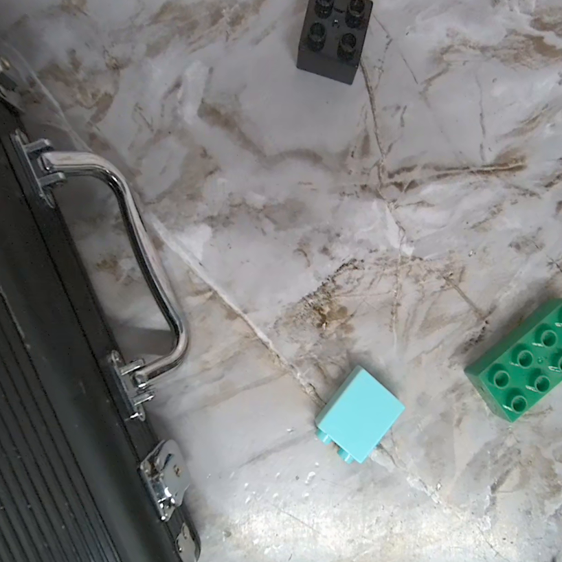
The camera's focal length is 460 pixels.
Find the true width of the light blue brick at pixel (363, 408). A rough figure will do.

roughly 3 centimetres

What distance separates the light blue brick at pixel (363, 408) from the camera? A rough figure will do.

roughly 25 centimetres

